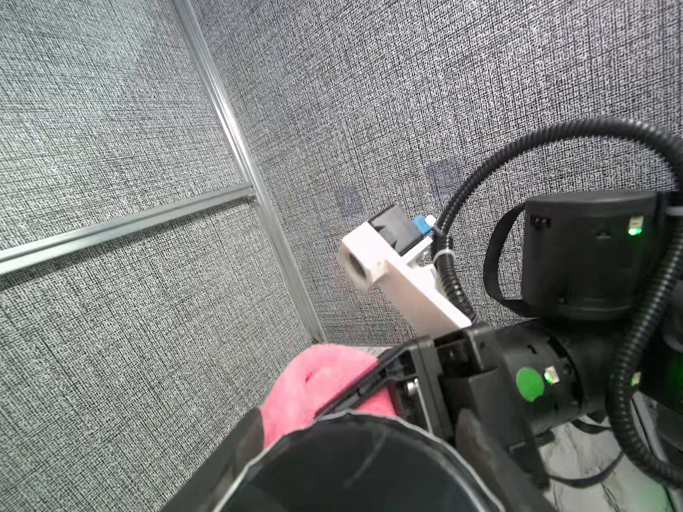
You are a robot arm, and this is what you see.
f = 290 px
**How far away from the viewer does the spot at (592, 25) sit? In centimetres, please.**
~39.6cm

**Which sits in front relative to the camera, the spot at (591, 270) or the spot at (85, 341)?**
the spot at (591, 270)

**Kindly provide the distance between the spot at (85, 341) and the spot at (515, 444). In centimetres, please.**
~64.8cm

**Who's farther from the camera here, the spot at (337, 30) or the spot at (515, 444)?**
the spot at (337, 30)

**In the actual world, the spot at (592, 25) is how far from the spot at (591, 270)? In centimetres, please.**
~45.9cm

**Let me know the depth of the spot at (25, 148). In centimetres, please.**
~48.4cm

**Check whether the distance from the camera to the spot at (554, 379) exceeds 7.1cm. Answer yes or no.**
yes

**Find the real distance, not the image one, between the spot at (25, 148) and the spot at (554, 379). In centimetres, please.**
~74.1cm

